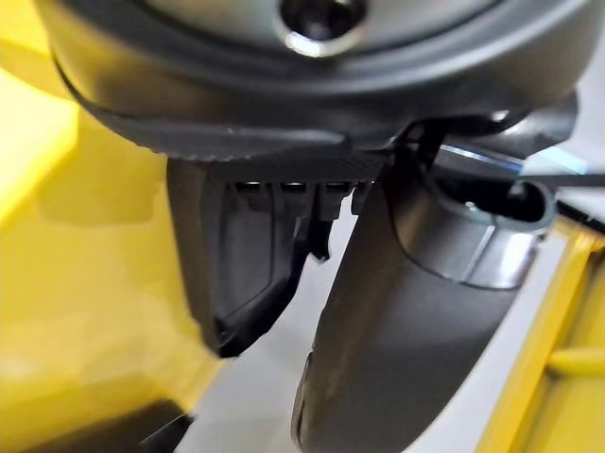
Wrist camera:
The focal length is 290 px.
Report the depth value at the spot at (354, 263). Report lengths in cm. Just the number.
7.4
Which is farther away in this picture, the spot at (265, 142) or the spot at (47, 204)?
spot at (47, 204)
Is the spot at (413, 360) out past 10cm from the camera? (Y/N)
N
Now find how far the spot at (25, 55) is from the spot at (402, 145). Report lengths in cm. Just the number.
13.0
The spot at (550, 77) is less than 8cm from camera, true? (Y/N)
Y
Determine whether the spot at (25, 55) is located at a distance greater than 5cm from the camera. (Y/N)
Y
